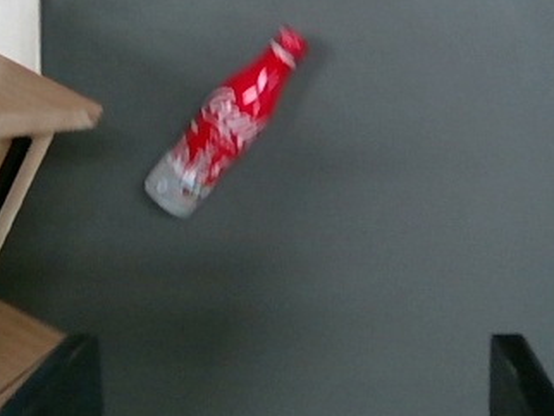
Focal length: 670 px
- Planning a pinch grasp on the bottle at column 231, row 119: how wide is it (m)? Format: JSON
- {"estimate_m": 0.054}
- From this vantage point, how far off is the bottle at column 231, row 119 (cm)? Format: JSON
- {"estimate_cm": 57.0}
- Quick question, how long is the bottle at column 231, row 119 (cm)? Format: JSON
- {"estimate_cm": 19.6}
